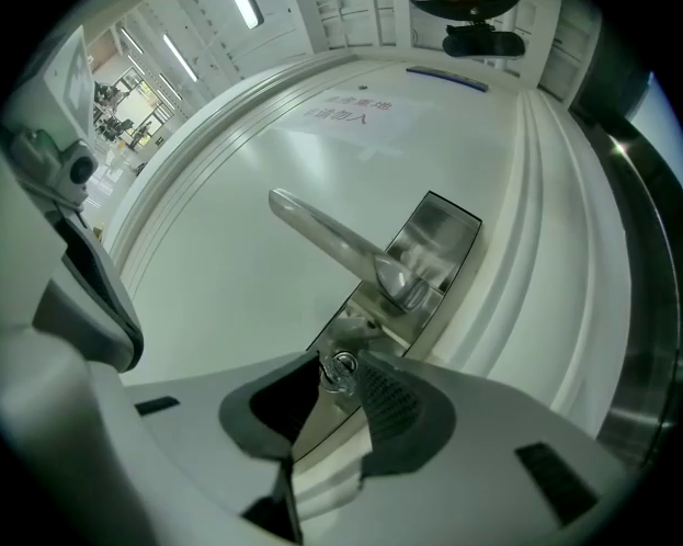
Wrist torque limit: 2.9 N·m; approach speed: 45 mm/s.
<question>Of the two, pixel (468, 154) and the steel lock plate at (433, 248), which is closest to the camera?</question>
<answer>the steel lock plate at (433, 248)</answer>
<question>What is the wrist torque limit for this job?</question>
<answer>2.9 N·m</answer>
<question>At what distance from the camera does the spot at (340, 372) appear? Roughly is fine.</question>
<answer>0.12 metres</answer>
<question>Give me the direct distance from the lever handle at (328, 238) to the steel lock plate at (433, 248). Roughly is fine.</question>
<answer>0.10 metres</answer>
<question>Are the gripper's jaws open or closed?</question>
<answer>Nearly closed</answer>
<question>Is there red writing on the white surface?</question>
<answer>Yes, there is.</answer>
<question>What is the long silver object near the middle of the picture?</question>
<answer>It is a metal lever door handle.</answer>
